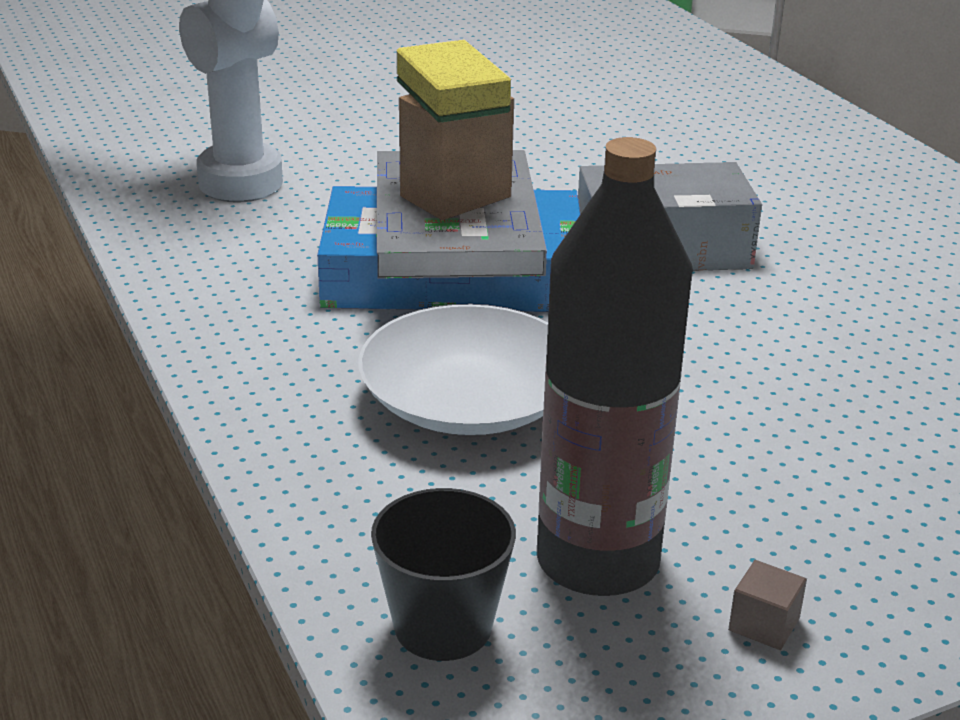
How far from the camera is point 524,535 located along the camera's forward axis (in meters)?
1.016

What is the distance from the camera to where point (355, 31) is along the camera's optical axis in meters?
1.926

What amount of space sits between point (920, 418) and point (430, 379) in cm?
40.3

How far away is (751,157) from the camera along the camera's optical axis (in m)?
1.591

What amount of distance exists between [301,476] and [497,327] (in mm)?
238

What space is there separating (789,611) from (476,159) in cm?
52.7

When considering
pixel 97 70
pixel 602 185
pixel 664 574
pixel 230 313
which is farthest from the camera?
pixel 97 70

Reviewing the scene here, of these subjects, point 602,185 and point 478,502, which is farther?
point 478,502

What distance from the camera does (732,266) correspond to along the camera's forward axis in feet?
4.466

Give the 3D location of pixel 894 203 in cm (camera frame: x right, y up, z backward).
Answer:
(43.9, 16.6, -149.6)

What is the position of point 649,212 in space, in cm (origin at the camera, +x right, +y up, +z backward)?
(10.1, 8.8, -83.9)

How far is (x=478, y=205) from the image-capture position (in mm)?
1282

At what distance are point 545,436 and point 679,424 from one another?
238 mm

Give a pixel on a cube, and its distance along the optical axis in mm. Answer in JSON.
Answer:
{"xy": [767, 604], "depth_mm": 907}

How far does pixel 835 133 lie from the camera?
1653 mm

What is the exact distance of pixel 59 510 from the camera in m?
2.537

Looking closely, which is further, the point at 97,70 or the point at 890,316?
the point at 97,70

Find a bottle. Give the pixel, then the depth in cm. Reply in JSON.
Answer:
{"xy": [612, 382], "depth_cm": 87.1}

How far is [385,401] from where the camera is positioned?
1.090 meters
